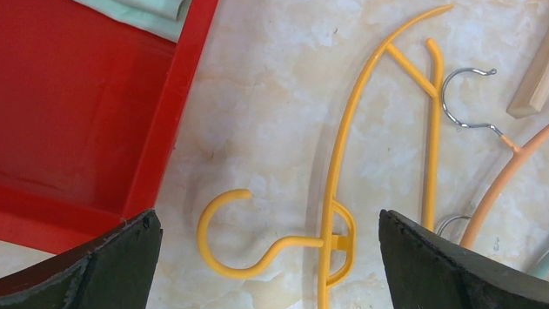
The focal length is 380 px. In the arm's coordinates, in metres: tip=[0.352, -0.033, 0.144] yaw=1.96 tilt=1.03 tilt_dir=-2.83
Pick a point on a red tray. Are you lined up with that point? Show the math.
Red tray: at (41, 90)
Where the gripper would land if lowered straight down: (247, 224)
Error right in the image ~ -0.146 m
Error up in the image ~ 0.091 m
Image right, in the arm's axes = (cos(yaw), sin(yaw)) = (cos(1.96), sin(1.96)) = (-0.379, 0.925)
Image up, in the arm's axes = (-sin(yaw), cos(yaw)) = (-0.925, -0.379)
Move = error right * image right + error up * image up = -0.146 * (-0.379, 0.925) + 0.091 * (-0.925, -0.379) = (-0.029, -0.170) m
Target = tip + move = (0.352, -0.033) + (-0.029, -0.170) = (0.323, -0.203) m
Distance to move = sqrt((-0.029)**2 + (-0.170)**2) = 0.172 m
Lined up (within 0.02 m)? 0.172 >= 0.02, so no
